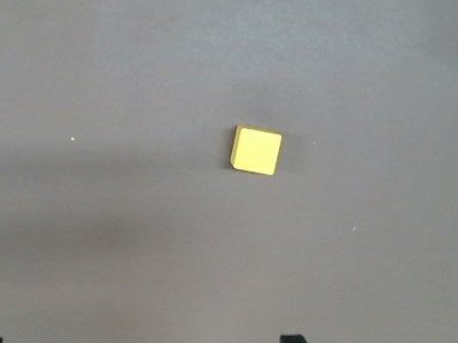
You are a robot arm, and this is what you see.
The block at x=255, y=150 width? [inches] 2.2 in
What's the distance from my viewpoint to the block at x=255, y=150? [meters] 0.561 m
